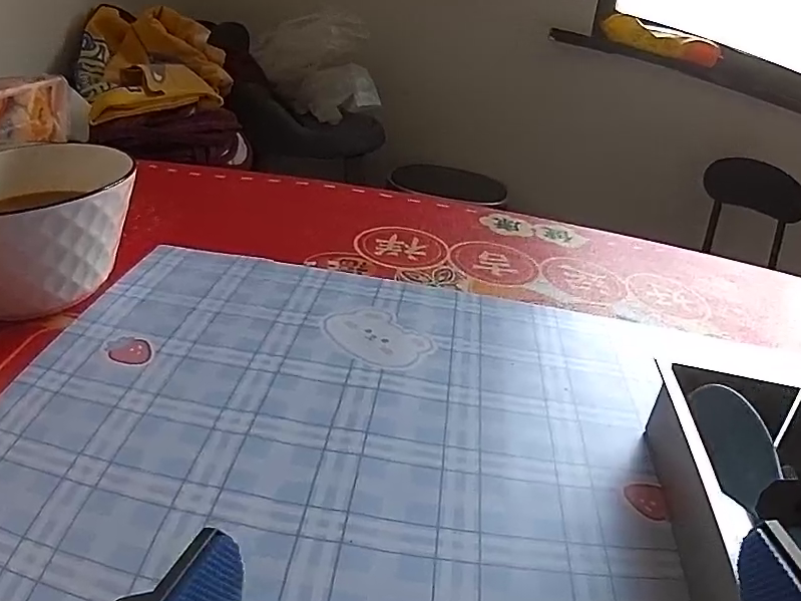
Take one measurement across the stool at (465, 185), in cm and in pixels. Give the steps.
True span: about 22.9 cm
Endpoints: (392, 173), (508, 193)
Span in the image = sqrt((508 - 392)^2 + (193 - 173)^2) = 118 px
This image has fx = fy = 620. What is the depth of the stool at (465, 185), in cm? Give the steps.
Depth = focal length * true span / span in the image = 620 * 22.9 / 118 = 120.3 cm
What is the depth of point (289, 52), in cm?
94.3
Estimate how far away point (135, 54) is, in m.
0.742
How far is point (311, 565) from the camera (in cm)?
20.1
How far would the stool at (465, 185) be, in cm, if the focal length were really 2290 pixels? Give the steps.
Depth = focal length * true span / span in the image = 2290 * 22.9 / 118 = 444.4 cm
